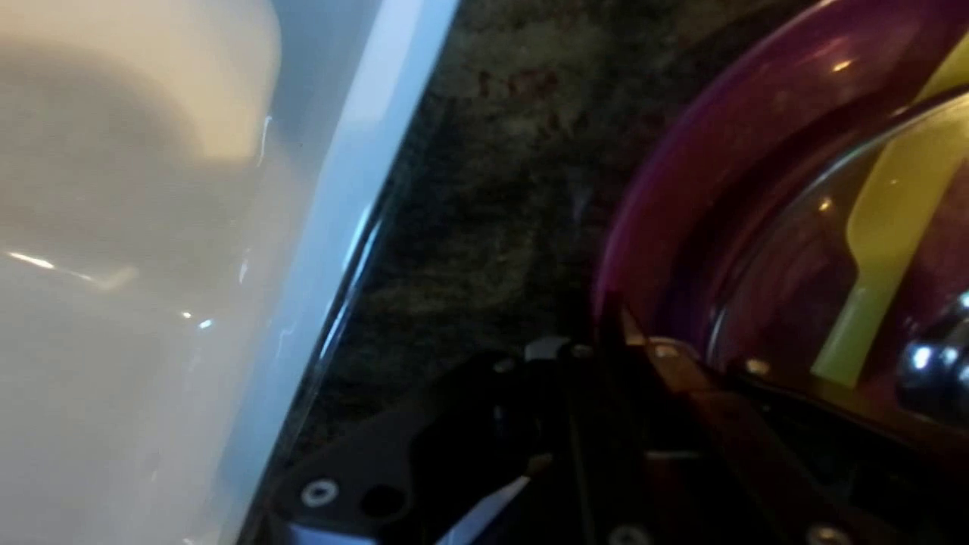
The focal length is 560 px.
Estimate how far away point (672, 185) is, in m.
0.150
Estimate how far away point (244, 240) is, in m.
0.381
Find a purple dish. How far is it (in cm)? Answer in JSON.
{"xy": [682, 182], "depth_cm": 15.0}
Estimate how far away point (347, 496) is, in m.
0.084
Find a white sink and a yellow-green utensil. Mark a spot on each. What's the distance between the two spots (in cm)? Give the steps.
White sink: pixel (136, 341), depth: about 39.7 cm
Yellow-green utensil: pixel (885, 227), depth: about 14.0 cm
Difference in the image plane: about 35.6 cm
Depth difference = 39.7 - 14.0 = 25.7 cm
Straight-line distance = sqrt(difference in the image plane^2 + depth difference^2) = sqrt(35.6^2 + 25.7^2) = 43.9 cm
